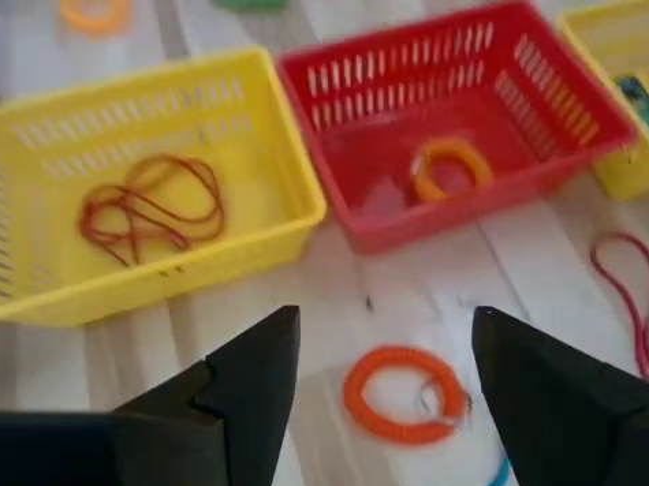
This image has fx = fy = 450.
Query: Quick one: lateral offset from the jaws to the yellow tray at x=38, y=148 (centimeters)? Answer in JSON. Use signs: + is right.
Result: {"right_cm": -17.3}
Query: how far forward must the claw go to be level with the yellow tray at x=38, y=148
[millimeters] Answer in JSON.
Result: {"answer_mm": 141}
